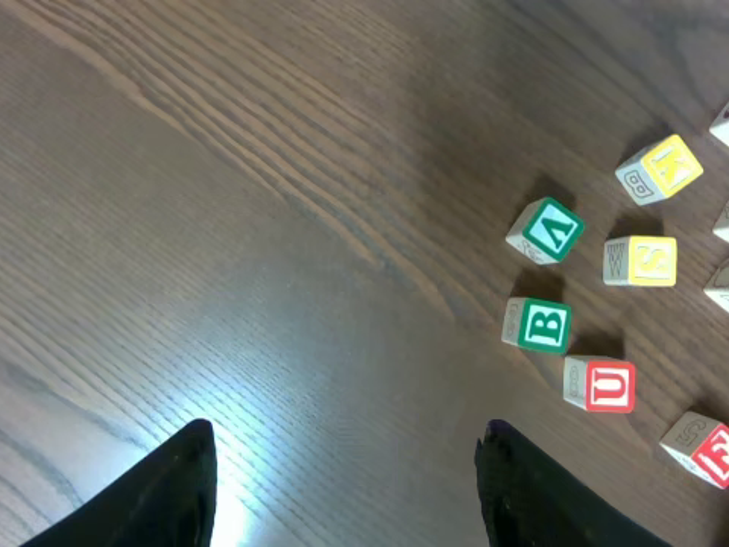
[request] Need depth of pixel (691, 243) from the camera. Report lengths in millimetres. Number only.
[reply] 342
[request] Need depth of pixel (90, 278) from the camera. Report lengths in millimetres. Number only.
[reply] 320
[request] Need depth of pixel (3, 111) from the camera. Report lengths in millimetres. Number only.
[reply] 321
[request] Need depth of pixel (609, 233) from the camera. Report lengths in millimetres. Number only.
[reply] 340
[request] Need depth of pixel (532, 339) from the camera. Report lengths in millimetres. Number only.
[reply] 304
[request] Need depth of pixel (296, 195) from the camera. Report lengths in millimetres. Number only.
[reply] 329
